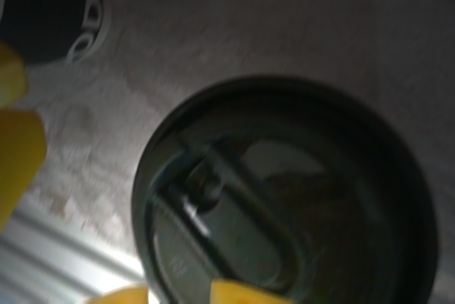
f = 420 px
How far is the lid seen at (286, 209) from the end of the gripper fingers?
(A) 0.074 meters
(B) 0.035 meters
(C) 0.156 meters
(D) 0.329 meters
(B) 0.035 meters

